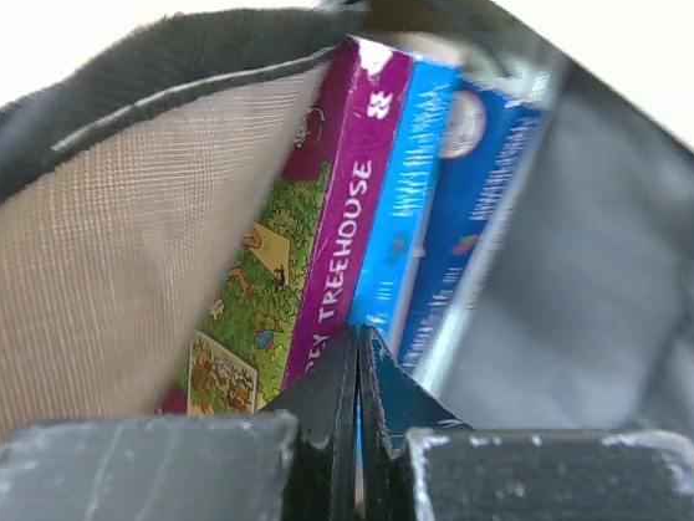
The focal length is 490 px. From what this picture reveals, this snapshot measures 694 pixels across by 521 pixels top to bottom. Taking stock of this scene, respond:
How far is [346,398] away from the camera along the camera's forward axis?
0.090 metres

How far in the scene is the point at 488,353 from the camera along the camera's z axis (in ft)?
0.716

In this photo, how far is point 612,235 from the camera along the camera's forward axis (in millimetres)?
182

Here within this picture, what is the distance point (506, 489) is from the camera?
3.0cm

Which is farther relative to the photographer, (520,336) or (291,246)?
(520,336)

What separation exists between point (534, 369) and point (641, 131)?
102 mm

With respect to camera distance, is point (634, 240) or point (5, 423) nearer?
point (5, 423)

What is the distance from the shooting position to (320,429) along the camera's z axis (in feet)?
0.237

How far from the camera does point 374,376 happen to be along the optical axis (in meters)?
0.099

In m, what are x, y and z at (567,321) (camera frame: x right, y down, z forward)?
(0.090, 0.025, 0.195)

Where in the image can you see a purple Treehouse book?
(343, 215)

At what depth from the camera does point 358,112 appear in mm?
117

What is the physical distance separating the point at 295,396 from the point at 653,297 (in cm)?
14.9

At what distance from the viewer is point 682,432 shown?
0.550 feet

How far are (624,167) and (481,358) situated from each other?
0.325ft

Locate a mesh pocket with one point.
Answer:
[105, 245]

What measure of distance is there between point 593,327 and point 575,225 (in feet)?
0.135

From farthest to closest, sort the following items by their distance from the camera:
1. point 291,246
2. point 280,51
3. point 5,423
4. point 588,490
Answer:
point 291,246, point 280,51, point 5,423, point 588,490

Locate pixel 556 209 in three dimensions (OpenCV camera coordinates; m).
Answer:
(0.085, -0.021, 0.196)
